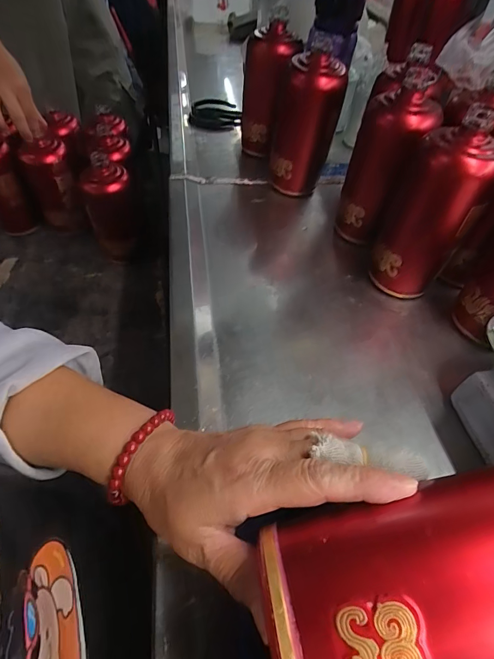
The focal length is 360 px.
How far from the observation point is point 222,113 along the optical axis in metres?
0.740

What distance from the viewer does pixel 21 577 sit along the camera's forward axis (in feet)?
0.652

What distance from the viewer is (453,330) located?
1.330ft

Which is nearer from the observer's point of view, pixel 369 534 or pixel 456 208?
pixel 369 534

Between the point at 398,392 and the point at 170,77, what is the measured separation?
0.938m

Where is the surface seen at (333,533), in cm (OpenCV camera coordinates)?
(4.0, 9.4, 16.7)

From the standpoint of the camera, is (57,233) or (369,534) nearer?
(369,534)

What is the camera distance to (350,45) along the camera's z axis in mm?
543

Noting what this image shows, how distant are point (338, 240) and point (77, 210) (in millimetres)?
482

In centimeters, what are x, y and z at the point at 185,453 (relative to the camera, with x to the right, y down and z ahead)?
(-3.6, 7.3, 21.6)

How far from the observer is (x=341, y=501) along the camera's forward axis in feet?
0.573

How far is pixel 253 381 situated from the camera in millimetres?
339

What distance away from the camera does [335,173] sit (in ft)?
2.079

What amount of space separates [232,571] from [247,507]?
29 mm

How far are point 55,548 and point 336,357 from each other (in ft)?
0.928

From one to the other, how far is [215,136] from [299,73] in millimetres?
260

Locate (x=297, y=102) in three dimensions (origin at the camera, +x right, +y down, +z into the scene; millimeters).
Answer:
(66, -295, 472)

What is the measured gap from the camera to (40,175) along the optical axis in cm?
64.1

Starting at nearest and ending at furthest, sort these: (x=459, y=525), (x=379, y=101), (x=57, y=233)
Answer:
(x=459, y=525) < (x=379, y=101) < (x=57, y=233)

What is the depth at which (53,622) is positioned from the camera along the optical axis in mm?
222

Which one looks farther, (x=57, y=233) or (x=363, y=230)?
(x=57, y=233)

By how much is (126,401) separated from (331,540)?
162mm

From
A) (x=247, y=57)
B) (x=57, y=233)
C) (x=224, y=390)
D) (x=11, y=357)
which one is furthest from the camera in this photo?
(x=57, y=233)
